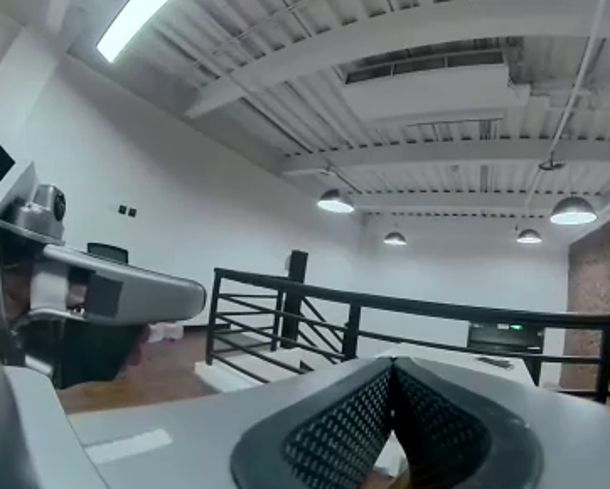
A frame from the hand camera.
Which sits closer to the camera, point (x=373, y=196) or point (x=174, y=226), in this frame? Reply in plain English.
Point (x=174, y=226) is closer.
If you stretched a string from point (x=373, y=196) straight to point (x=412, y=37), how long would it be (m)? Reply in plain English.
Close to 4.41 meters.
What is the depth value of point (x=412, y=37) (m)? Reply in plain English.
It's about 1.33 meters away.
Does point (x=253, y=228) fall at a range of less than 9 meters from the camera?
Yes.
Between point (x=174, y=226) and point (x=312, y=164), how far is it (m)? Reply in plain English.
About 2.28 meters, straight-line.
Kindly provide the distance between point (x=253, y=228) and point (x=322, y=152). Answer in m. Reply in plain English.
Roughly 1.73 meters in a straight line.
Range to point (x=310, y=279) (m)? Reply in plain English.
The camera is 5.72 meters from point (x=310, y=279).
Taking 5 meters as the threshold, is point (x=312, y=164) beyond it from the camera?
No.
